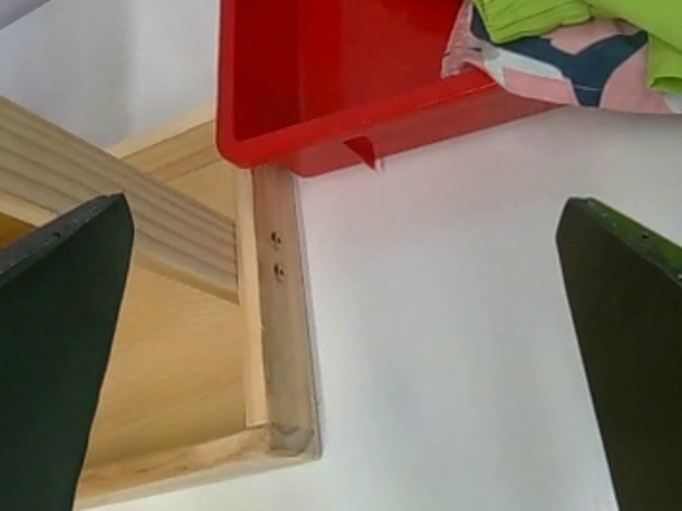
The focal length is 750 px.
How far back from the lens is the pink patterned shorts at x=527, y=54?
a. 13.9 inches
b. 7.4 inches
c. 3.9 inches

a

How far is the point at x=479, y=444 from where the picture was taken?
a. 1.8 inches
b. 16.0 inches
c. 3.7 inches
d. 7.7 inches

b

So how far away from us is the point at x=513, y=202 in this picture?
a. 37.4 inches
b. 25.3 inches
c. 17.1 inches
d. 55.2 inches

c

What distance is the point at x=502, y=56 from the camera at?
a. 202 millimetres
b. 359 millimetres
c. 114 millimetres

b

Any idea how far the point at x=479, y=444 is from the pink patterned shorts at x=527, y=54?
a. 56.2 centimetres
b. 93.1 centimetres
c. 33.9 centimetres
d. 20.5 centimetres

d

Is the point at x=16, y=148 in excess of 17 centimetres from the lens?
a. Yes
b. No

a

